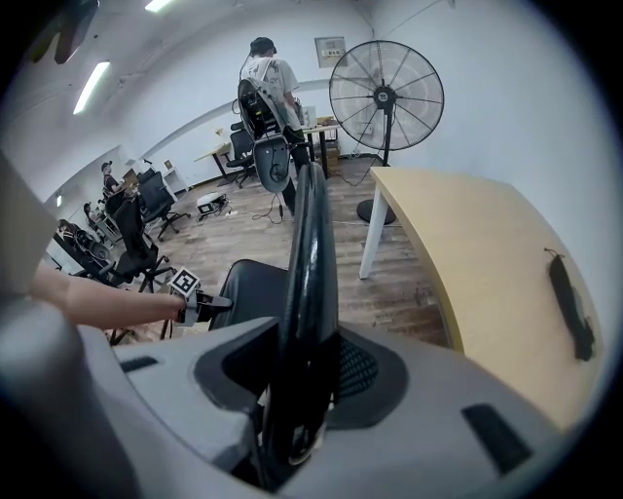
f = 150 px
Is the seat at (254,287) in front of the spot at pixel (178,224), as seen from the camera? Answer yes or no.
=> yes
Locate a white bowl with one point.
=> I'd need a view that shows the white bowl, and this one doesn't.
